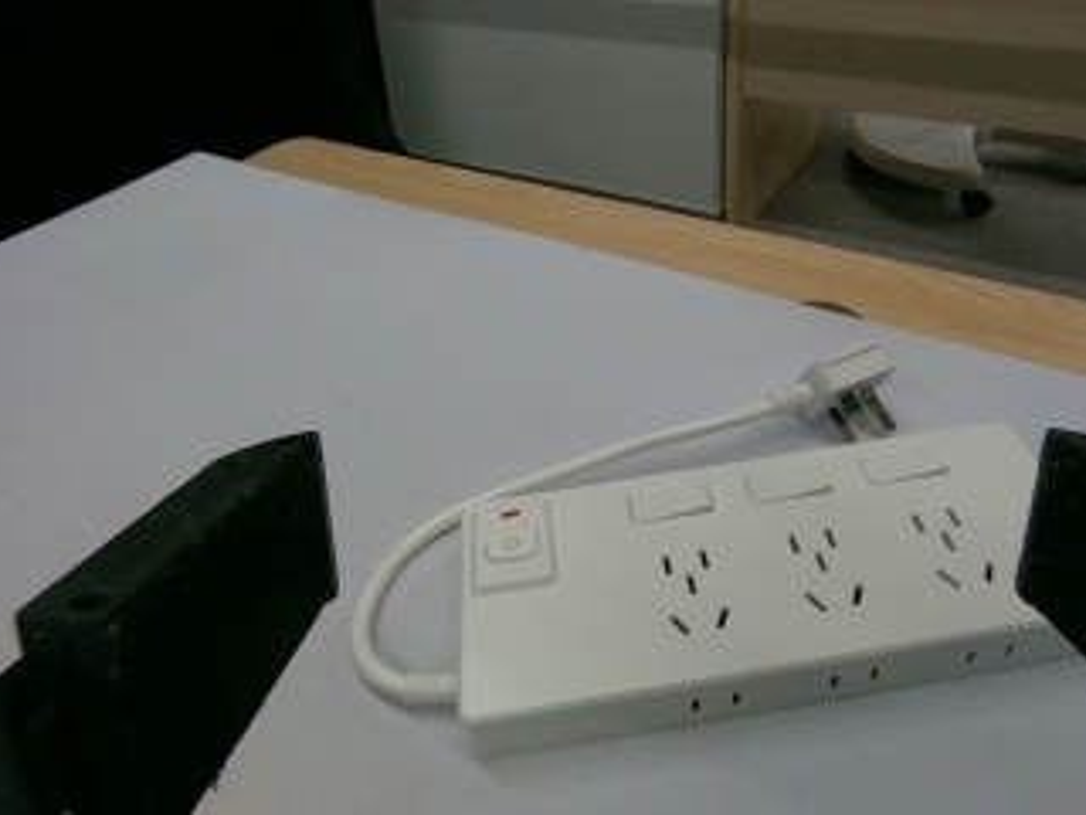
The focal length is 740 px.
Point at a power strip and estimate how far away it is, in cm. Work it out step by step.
Pixel: (741, 589)
Edges: (729, 462), (768, 707)
Size in pixels = √((768 − 729)² + (707 − 462)²) = 248 px
Physical size ≈ 8.7 cm
Depth = focal length × physical size / size in pixels = 740 × 8.7 / 248 = 26.0 cm
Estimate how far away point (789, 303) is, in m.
0.397
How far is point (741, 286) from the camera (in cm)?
45.0
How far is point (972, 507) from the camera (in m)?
0.255
